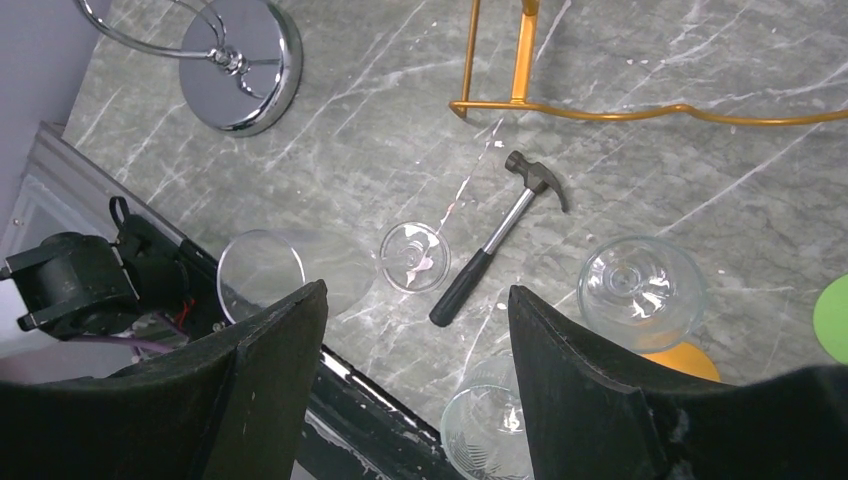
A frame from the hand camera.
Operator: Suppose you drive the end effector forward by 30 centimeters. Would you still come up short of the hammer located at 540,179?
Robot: No.
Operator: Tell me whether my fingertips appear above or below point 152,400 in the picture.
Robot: Above.
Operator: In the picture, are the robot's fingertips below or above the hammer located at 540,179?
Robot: Below.
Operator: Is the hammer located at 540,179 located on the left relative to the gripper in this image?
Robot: No.
